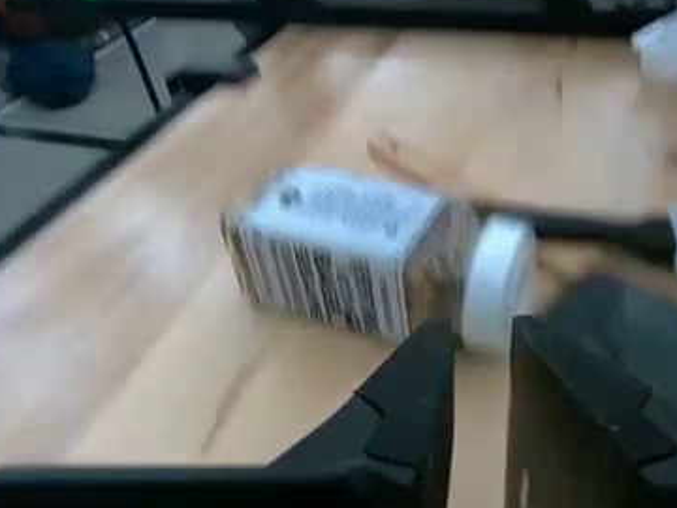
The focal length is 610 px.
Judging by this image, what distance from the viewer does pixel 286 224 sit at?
0.700 feet

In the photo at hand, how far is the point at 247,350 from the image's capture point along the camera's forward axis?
0.23 meters

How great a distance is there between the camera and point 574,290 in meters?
0.22

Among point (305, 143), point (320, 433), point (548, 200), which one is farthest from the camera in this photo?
point (305, 143)

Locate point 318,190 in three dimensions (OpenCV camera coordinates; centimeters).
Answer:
(-0.6, -2.3, 22.5)

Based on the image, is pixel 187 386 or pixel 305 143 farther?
pixel 305 143

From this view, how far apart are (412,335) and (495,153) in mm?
234

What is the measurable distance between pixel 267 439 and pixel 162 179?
17.9 cm

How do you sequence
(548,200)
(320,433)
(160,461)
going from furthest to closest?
(548,200)
(160,461)
(320,433)

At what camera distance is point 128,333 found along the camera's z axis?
0.24m

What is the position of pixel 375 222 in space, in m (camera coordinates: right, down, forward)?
(0.013, -0.010, 0.206)

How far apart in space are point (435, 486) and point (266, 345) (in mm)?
166

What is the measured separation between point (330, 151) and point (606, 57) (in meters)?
0.20

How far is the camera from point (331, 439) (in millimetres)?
65

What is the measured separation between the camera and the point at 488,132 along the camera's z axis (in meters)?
0.33

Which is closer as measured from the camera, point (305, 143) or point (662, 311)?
point (662, 311)

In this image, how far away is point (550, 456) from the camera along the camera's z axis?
0.08 meters

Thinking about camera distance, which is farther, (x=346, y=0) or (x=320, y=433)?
(x=346, y=0)

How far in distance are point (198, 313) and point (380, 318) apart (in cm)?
7.7

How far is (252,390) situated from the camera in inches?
8.41

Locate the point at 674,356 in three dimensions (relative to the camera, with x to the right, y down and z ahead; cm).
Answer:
(10.8, 3.3, 18.4)

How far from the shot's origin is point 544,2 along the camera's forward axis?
1.365ft

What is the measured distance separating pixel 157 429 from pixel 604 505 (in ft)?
0.56
